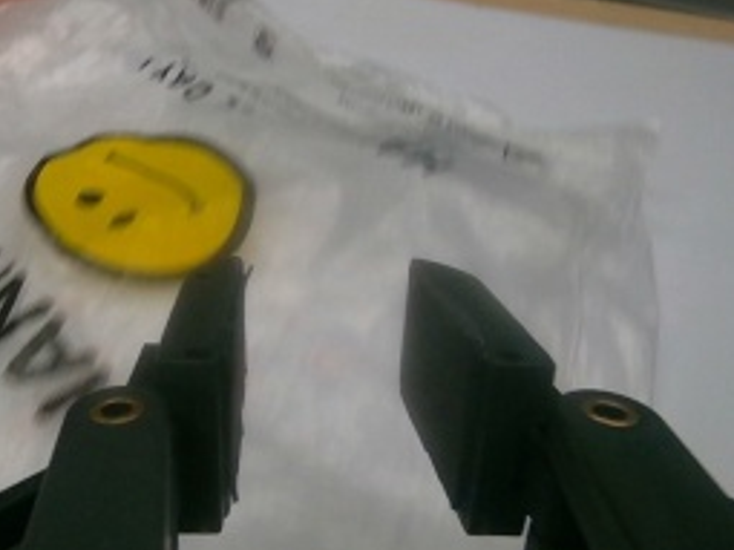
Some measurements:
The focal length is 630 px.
Prompt: Estimate the camera's range to the bag @ (142,208). Answer in cm.
Response: 26.2 centimetres.

Prompt: Which one is more in the foreground, pixel (102,277) or pixel (312,90)?
Response: Pixel (102,277).

Prompt: How much deeper does pixel (228,194) sit in the image than pixel (732,410)? Answer in cm.
Response: 5.6 centimetres.

Prompt: What's the depth to pixel (289,277)? Answer in cm.
Response: 24.4 centimetres.

Prompt: How far does pixel (470,303) lie from the point of view of this shot? Answer in cm.
Response: 9.0 centimetres.

Prompt: Camera distance of pixel (208,185)? Answer in cm.
Response: 27.7 centimetres.

